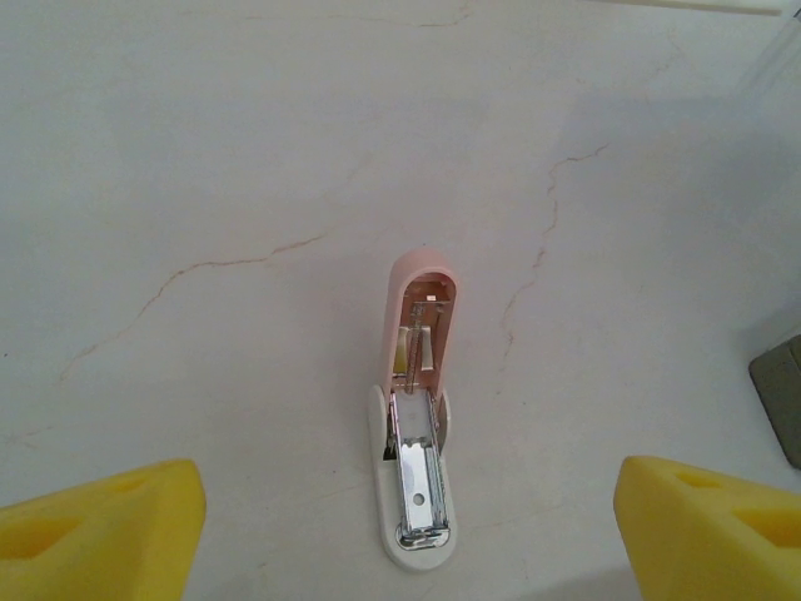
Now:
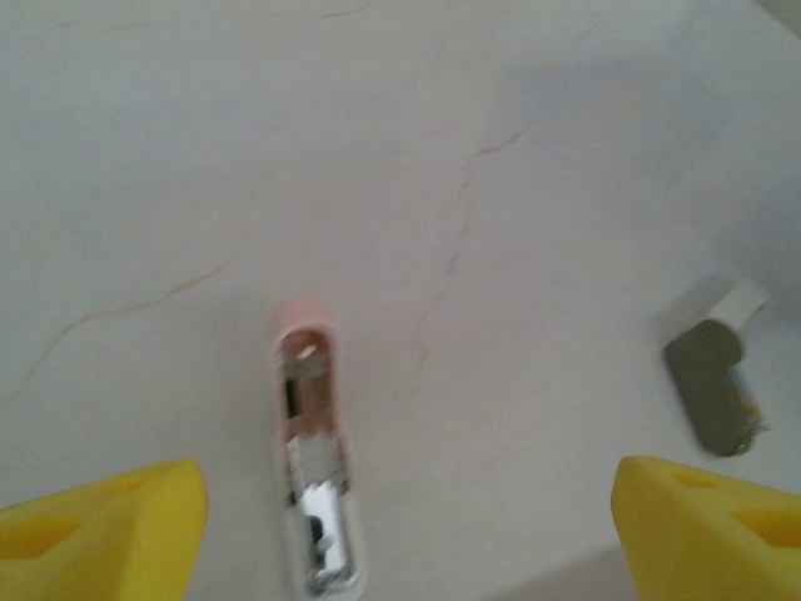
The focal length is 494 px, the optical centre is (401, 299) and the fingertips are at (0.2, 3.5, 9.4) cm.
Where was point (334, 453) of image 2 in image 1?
[434, 413]
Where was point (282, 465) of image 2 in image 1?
[383, 416]
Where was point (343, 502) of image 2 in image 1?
[439, 461]
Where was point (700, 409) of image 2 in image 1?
[789, 426]
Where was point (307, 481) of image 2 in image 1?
[403, 437]
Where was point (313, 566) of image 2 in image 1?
[406, 519]
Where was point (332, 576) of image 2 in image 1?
[423, 531]
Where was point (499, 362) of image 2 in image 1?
[584, 355]
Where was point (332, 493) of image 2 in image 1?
[428, 452]
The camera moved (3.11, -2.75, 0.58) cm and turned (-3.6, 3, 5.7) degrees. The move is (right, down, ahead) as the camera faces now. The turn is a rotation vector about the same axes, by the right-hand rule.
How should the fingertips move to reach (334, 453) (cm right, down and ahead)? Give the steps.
In image 1: (434, 413)
Lens distortion: small
Corrected for the turn = (434, 413) rotated by (3.6, -3, -5.7) degrees = (417, 378)
Disparity in x = 417 - 334 = 83 px
Pixels from centre = 417 - 401 = 16 px
Depth = (focal length × move right - pixels from centre × move ahead) / disparity = (494 × 3.11 - 16 × 0.58) / 83 = (1536.34 - 9.28) / 83 = 1527.06 / 83 = 18.4 cm
Right of the camera = (x - centre x) × depth / focal length = (334 - 401) × 18.4 / 494 = -2.5 cm
Down from the camera = (y - centre y) × depth / focal length = (453 - 299) × 18.4 / 494 = 5.7 cm
From the fingertips = (right, down, depth) - fingertips = (-2.5, 5.7, 18.4) - (0.2, 3.5, 9.4) = (-2.7, 2.2, 9.0) cm
Would the fingertips close on that exact spot? no
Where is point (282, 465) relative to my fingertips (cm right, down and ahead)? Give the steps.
In image 1: (383, 416)
Lens distortion: small
Corrected for the turn = (383, 416) rotated by (3.6, -3, -5.7) degrees = (368, 386)
Disparity in x = 368 - 282 = 86 px
Pixels from centre = 368 - 401 = -33 px
Depth = (focal length × move right - pixels from centre × move ahead) / disparity = (494 × 3.11 - (-33) × 0.58) / 86 = (1536.34 - (-19.14)) / 86 = 1555.48 / 86 = 18.1 cm
Right of the camera = (x - centre x) × depth / focal length = (282 - 401) × 18.1 / 494 = -4.4 cm
Down from the camera = (y - centre y) × depth / focal length = (465 - 299) × 18.1 / 494 = 6.1 cm
From the fingertips = (right, down, depth) - fingertips = (-4.4, 6.1, 18.1) - (0.2, 3.5, 9.4) = (-4.6, 2.6, 8.7) cm
Would the fingertips close on that exact spot? no
